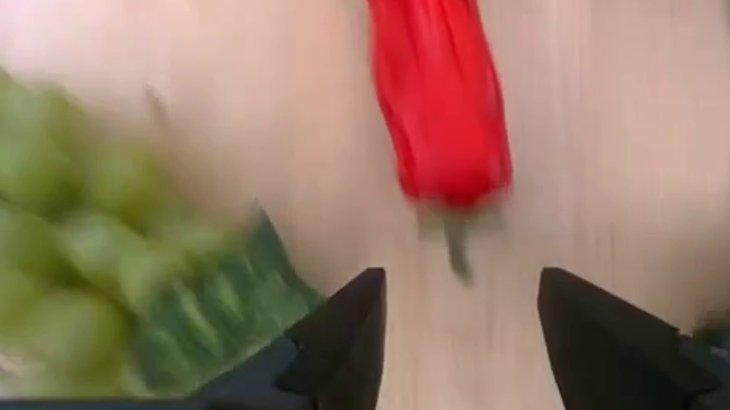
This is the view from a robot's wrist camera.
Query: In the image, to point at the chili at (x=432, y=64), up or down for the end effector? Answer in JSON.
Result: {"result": "up"}
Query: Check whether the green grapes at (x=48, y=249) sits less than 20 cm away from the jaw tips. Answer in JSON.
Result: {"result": true}
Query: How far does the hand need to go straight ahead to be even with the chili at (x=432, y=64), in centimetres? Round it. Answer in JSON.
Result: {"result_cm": 4}
